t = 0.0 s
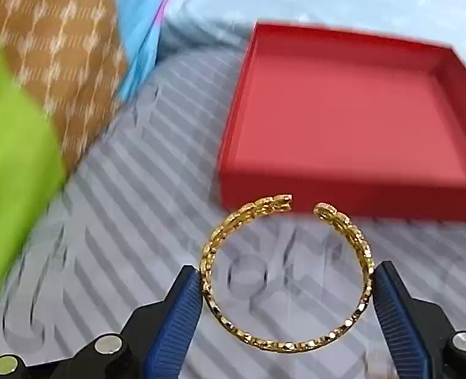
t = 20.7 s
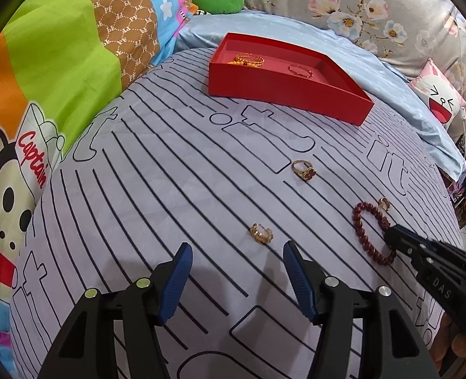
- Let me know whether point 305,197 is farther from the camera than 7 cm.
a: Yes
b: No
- a
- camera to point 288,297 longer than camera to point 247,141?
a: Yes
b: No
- b
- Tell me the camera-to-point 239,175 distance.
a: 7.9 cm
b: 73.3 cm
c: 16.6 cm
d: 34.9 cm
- c
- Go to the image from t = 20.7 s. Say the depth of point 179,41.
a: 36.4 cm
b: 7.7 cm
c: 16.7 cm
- a
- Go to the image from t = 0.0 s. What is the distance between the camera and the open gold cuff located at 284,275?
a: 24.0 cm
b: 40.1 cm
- a
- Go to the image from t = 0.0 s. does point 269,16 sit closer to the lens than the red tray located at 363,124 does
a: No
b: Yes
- a
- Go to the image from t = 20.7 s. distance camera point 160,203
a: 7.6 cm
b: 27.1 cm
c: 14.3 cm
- c
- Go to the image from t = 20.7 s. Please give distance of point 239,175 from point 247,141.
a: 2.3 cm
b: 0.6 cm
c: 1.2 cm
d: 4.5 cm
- d
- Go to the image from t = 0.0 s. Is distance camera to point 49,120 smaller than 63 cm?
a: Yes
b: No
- a
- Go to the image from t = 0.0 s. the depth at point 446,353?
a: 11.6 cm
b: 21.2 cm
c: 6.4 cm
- c
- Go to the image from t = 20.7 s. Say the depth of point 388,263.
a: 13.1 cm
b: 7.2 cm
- a
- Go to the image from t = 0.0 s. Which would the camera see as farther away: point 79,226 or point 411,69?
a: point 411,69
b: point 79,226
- a
